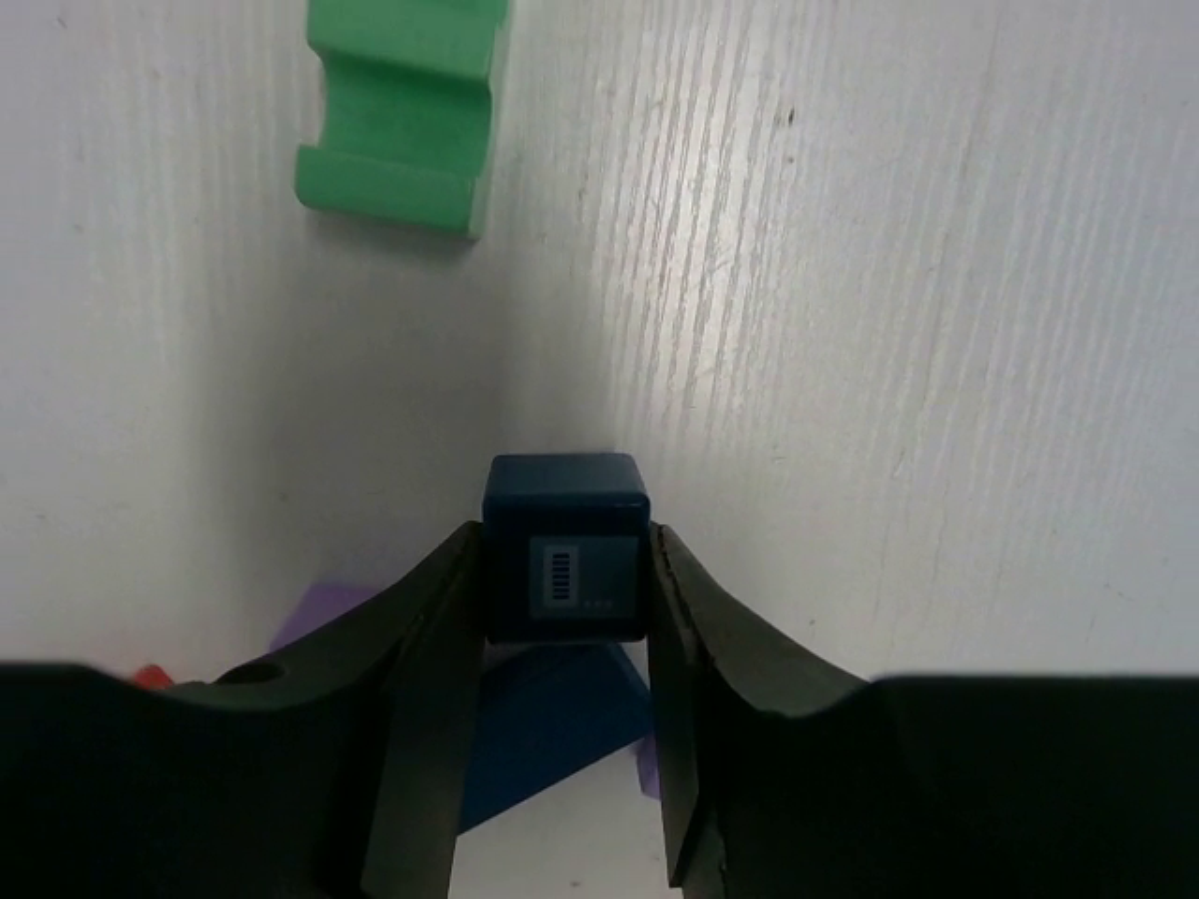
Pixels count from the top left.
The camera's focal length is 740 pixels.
Reading the image line by line, starting at the top like a page of text, which of the green notched block at (x=401, y=154) or the dark blue cube at (x=564, y=515) comes earlier?
the green notched block
If a loop walks image rows from top to bottom, which of the green notched block at (x=401, y=154) or the dark blue cube at (x=564, y=515) does it hit first?
the green notched block
